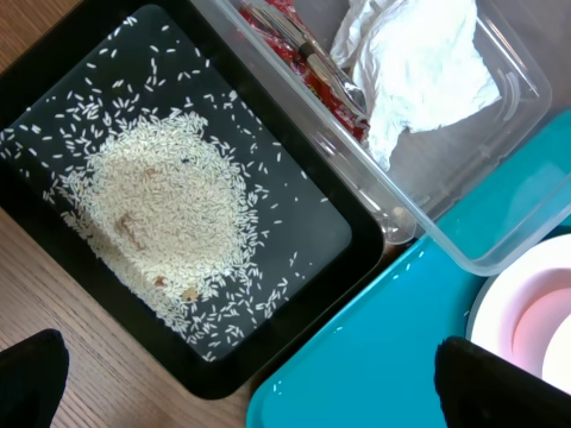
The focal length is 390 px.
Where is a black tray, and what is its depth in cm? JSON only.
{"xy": [211, 379], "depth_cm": 31.1}
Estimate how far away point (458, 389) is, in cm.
8.5
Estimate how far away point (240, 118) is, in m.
0.303
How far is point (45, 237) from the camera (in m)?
0.286
